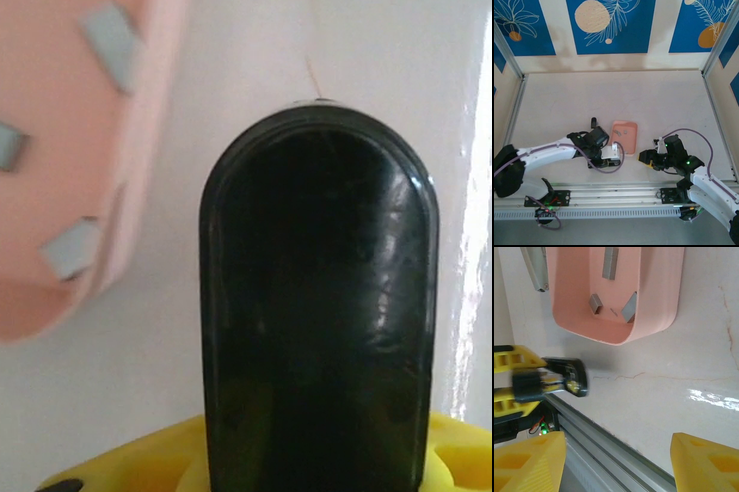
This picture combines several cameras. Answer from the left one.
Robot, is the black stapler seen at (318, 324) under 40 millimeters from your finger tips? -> No
